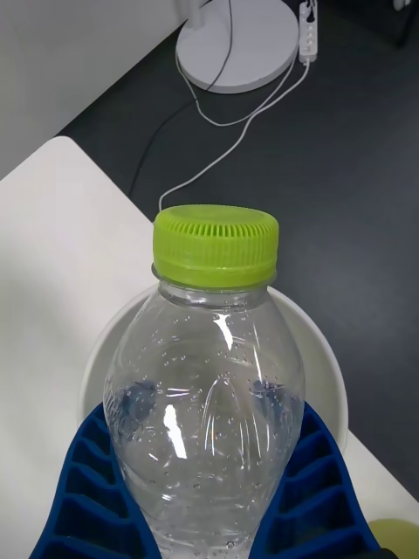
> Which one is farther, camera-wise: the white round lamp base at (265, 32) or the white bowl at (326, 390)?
The white round lamp base is further.
